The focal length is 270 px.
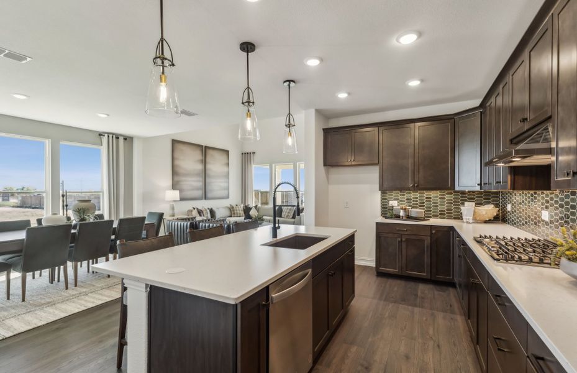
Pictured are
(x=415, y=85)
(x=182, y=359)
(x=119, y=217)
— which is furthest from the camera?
(x=119, y=217)

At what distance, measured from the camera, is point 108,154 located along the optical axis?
19.6 ft

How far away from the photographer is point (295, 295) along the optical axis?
170 centimetres

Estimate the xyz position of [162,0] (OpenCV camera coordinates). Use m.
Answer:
(-0.79, -1.16, 1.68)

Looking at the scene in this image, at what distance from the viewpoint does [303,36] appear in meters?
2.26

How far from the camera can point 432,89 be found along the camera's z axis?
351cm

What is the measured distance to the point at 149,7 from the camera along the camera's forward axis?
1.88m

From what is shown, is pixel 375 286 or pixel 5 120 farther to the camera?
pixel 5 120

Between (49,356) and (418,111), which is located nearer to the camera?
(49,356)

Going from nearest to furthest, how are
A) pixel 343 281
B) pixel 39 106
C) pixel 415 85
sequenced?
1. pixel 343 281
2. pixel 415 85
3. pixel 39 106

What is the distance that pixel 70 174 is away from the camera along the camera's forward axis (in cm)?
558

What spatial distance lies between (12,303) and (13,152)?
3.02 meters

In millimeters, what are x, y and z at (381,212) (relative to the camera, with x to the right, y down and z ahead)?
(1612, 457, 4645)

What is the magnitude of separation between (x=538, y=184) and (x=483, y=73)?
1399 mm

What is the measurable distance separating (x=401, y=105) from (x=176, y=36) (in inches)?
133

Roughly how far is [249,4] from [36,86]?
3150mm

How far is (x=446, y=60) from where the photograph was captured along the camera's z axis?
270 centimetres

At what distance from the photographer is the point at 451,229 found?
3.66m

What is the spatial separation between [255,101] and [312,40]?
171cm

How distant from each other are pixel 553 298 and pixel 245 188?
29.8 ft

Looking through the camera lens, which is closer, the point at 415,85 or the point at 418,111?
the point at 415,85

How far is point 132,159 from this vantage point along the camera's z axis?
21.4 feet

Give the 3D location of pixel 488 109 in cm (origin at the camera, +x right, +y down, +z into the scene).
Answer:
(234, -91, 314)
